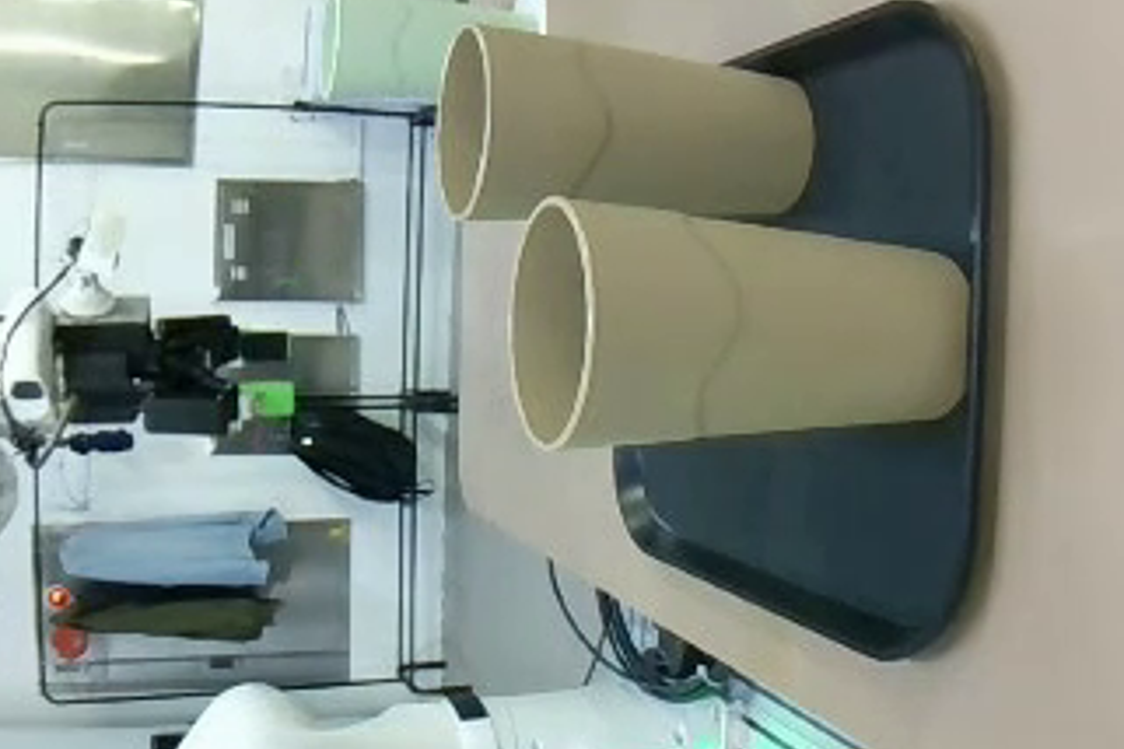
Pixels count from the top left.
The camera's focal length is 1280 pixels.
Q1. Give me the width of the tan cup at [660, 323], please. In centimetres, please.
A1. 7.2 cm.

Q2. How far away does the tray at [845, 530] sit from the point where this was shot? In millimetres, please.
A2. 543 mm.

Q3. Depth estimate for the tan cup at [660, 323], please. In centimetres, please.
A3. 39.7 cm.

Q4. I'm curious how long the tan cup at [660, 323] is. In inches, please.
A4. 6.6 in.

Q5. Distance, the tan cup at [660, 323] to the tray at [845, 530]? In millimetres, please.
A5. 188 mm.

